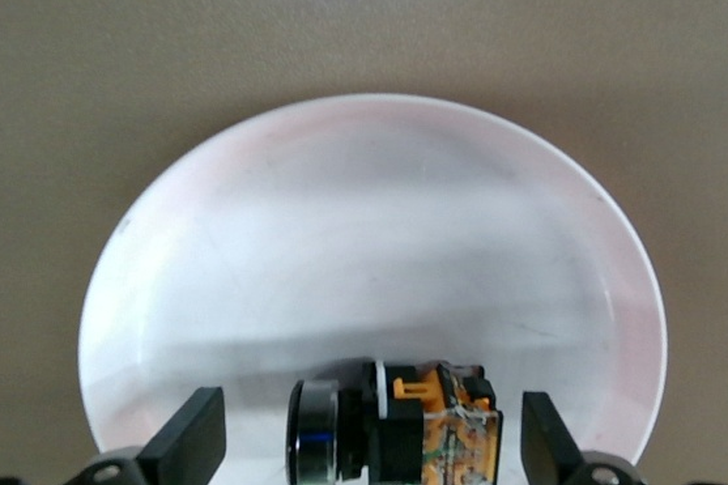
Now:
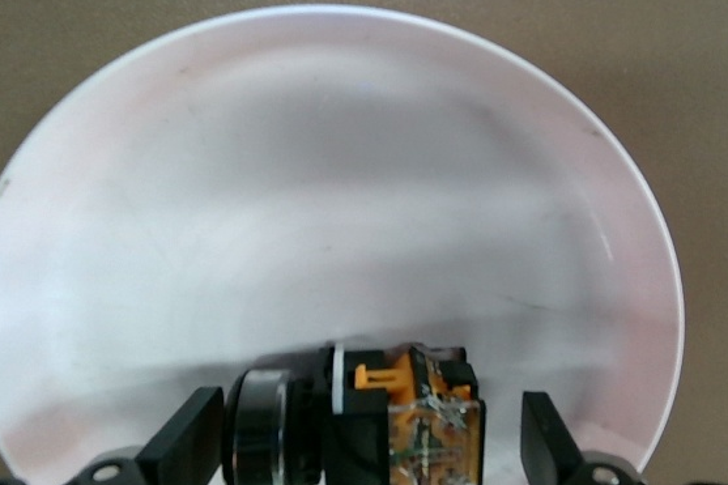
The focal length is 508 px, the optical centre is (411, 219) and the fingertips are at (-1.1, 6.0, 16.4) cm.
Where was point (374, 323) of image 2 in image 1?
[408, 342]
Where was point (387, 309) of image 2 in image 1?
[419, 331]
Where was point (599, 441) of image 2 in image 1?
[598, 443]
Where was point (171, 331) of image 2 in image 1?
[237, 343]
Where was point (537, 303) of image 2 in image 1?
[545, 331]
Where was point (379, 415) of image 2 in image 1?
[416, 421]
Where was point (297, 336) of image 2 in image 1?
[343, 351]
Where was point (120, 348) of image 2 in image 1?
[192, 357]
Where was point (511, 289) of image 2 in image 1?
[524, 318]
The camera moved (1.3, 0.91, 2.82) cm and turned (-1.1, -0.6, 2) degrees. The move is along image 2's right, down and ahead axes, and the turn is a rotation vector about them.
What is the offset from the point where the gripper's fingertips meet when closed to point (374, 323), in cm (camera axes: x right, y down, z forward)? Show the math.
Same point in image 1: (408, 342)
Lens distortion: small
Without the rotation = (408, 342) rotated by (1.1, 0.6, -2) degrees = (417, 332)
Shift in x = 417 − 374 = 43 px
Pixels from centre = 417 − 411 = 6 px
Depth = (focal length × move right − pixels from centre × move ahead) / shift = (508 × 1.3 − 6 × 2.82) / 43 = (660.4 − 16.92) / 43 = 643.48 / 43 = 15.0 cm
Right of the camera = (x − centre x) × depth / focal length = (374 − 411) × 15.0 / 508 = -1.1 cm
Down from the camera = (y − centre y) × depth / focal length = (323 − 219) × 15.0 / 508 = 3.1 cm
Offset = (right, down, depth) − fingertips = (-1.1, 3.1, 15.0) − (-1.1, 6.0, 16.4) = (0.0, -2.9, -1.4) cm
Would closing now pinch that exact spot? no
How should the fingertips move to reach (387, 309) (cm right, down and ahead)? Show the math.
Same point in image 1: (419, 331)
Lens distortion: small
Without the rotation = (419, 331) rotated by (1.1, 0.6, -2) degrees = (428, 320)
Shift in x = 428 − 387 = 41 px
Pixels from centre = 428 − 411 = 17 px
Depth = (focal length × move right − pixels from centre × move ahead) / shift = (508 × 1.3 − 17 × 2.82) / 41 = (660.4 − 47.94) / 41 = 612.46 / 41 = 14.9 cm
Right of the camera = (x − centre x) × depth / focal length = (387 − 411) × 14.9 / 508 = -0.7 cm
Down from the camera = (y − centre y) × depth / focal length = (309 − 219) × 14.9 / 508 = 2.6 cm
Offset = (right, down, depth) − fingertips = (-0.7, 2.6, 14.9) − (-1.1, 6.0, 16.4) = (0.4, -3.4, -1.5) cm
Would closing now pinch that exact spot? no
